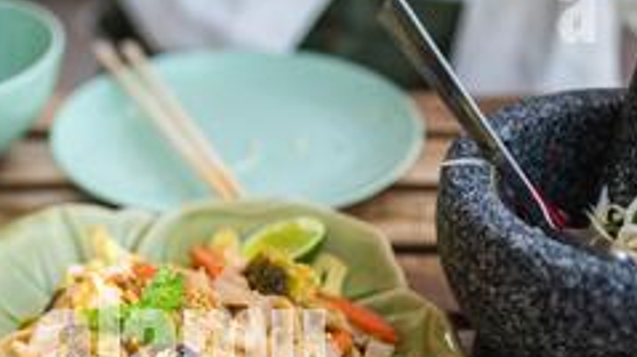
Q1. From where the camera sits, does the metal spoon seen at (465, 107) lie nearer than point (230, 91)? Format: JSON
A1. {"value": true}

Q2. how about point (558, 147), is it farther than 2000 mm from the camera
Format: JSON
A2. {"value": false}

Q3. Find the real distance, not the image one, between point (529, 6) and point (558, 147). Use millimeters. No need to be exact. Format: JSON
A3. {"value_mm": 616}

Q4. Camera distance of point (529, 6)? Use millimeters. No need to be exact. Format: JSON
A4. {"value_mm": 1324}

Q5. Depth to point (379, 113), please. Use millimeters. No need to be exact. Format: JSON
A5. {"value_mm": 970}

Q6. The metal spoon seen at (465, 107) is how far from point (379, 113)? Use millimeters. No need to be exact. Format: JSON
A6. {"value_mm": 275}

